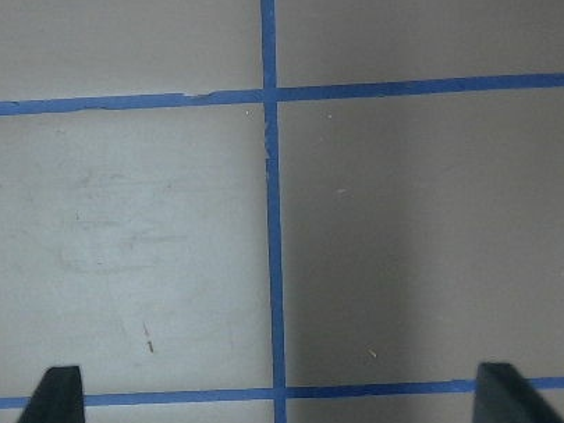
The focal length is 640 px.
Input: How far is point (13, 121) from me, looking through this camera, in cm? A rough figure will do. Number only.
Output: 47
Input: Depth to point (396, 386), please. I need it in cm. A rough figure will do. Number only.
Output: 51
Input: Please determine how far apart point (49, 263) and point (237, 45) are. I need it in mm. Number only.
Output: 219
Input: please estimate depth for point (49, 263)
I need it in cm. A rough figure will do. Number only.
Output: 48
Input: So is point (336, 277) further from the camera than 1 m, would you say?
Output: no
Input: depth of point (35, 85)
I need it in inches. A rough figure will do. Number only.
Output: 18
